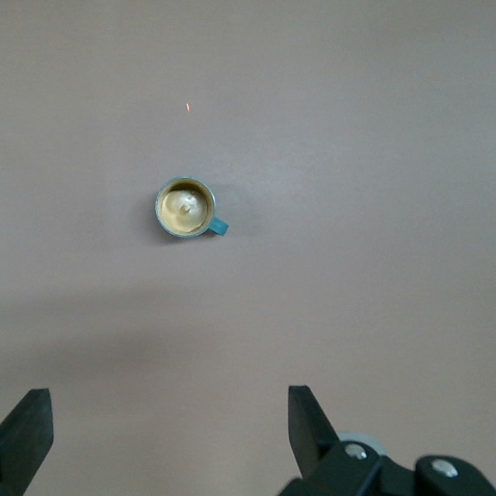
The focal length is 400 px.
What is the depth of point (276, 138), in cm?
63.1
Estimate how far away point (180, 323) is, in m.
0.646
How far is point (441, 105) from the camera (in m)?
0.634
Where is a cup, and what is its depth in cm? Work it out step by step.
Position in the image: (184, 202)
Edges: (155, 209), (215, 205)
Span in pixels = √((215 - 155)² + (209 - 205)²) = 60 px
Real span ≈ 8.9 cm
Depth = focal length · real span / span in pixels = 400 · 8.9 / 60 = 59.3 cm
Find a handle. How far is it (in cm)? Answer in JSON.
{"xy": [218, 226], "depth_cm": 61.7}
